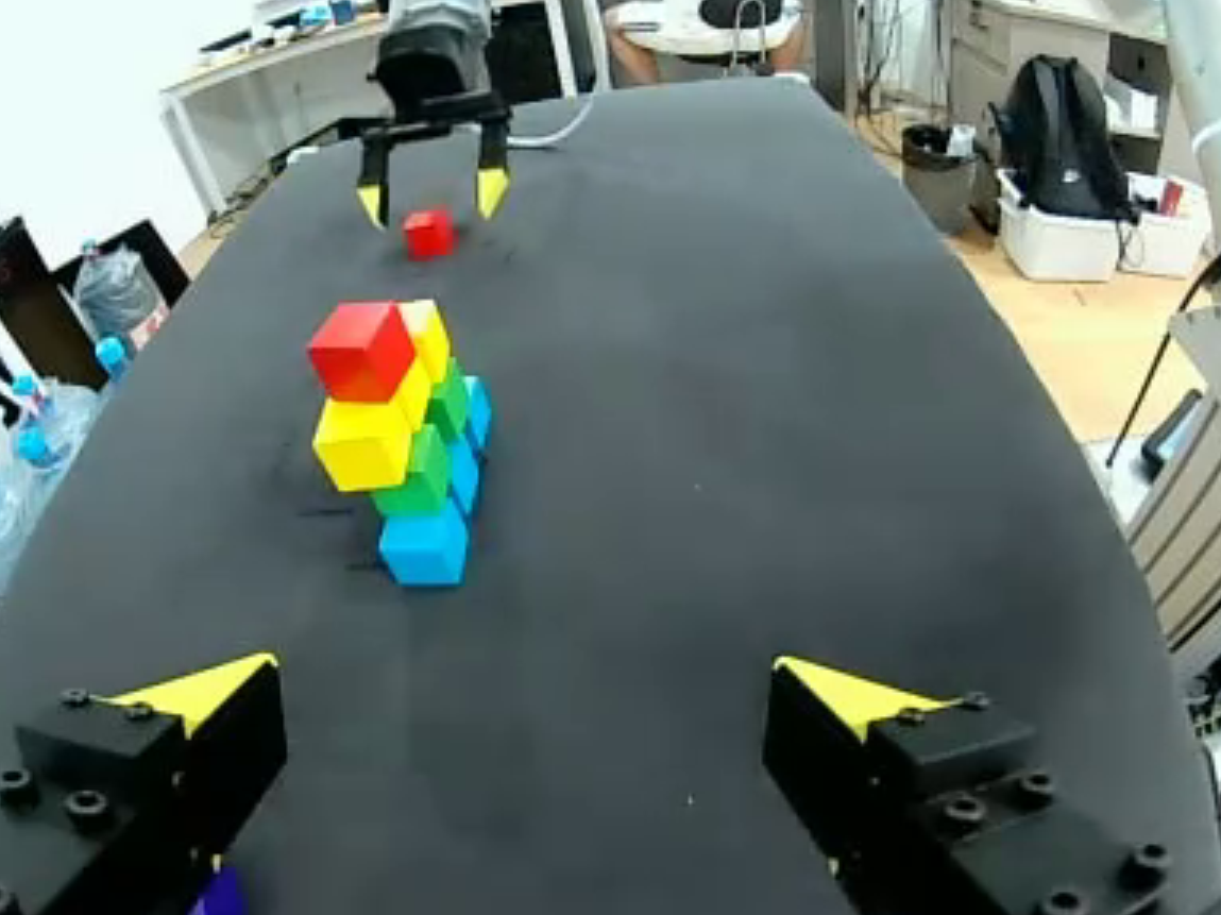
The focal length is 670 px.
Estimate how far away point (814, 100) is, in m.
0.659
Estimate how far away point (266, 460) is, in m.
0.402
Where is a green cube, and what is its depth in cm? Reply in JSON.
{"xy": [422, 495], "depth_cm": 29.1}
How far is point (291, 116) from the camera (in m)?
3.178
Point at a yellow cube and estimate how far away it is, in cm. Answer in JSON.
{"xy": [358, 438], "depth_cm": 26.2}
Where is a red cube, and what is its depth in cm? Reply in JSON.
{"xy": [358, 352], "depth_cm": 25.5}
